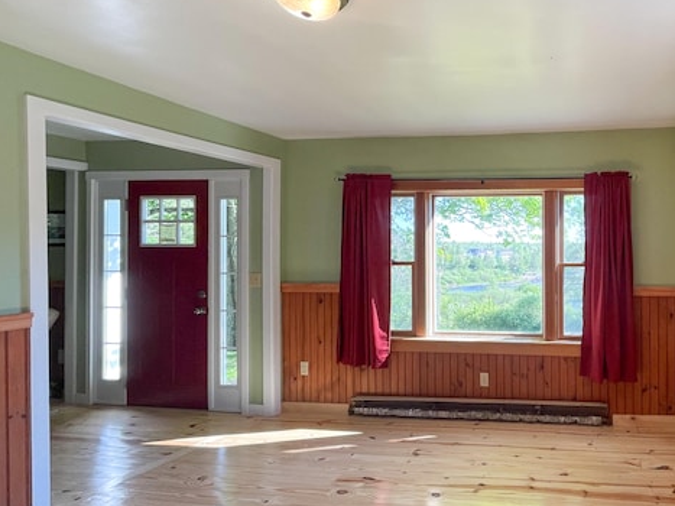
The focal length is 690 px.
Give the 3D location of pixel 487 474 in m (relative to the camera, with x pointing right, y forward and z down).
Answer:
(0.86, 3.87, 1.27)

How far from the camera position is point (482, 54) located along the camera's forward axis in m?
3.20

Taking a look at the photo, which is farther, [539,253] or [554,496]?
[539,253]

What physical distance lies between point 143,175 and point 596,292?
3.67 m

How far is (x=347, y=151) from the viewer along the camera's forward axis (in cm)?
556

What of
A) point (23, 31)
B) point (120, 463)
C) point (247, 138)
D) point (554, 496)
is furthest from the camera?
point (247, 138)

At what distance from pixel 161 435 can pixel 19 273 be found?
2094 millimetres

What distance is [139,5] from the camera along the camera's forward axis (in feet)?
8.49

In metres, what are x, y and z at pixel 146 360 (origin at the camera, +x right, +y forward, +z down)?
(-1.59, 5.72, 0.90)

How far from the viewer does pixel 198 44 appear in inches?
121

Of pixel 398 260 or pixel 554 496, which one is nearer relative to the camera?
pixel 554 496

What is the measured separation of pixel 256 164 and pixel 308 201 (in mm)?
609

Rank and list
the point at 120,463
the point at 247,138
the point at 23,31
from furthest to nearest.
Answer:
the point at 247,138, the point at 120,463, the point at 23,31

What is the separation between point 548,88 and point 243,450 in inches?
114

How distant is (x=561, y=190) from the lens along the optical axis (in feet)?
16.9

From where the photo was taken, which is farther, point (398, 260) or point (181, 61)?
point (398, 260)

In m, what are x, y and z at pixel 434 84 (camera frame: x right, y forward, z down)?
(0.53, 3.78, -0.91)

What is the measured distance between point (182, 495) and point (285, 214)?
2.63 m

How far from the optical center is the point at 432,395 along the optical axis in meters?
5.38

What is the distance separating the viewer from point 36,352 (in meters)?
3.21

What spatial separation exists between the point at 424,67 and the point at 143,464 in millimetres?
2827

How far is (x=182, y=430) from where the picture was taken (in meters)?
4.99

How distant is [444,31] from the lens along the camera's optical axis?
9.42 feet
